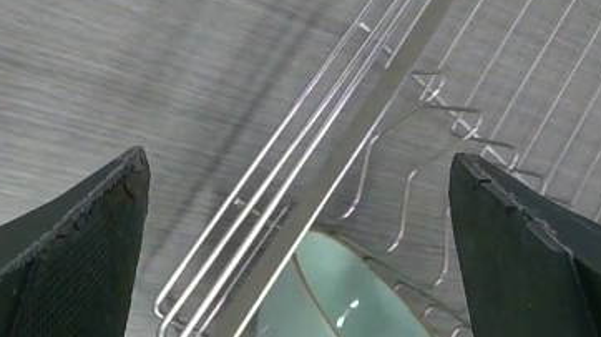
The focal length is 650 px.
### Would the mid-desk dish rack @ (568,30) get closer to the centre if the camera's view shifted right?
yes

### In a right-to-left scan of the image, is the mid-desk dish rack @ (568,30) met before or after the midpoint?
before

